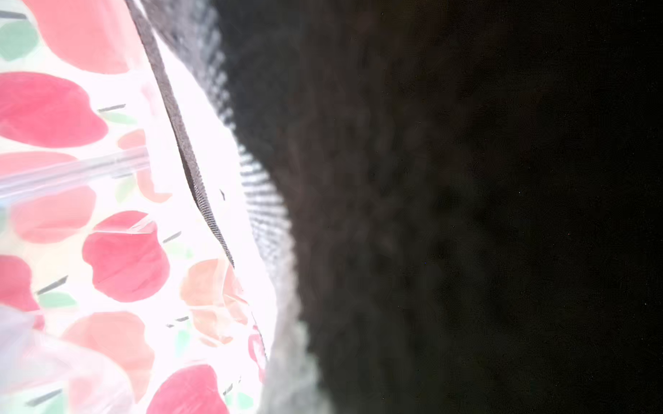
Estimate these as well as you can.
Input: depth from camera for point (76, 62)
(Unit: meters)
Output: It's 0.352 meters away.
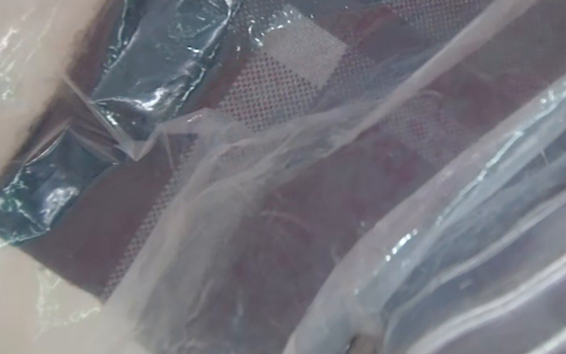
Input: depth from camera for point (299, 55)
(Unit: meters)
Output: It's 0.206 meters away.
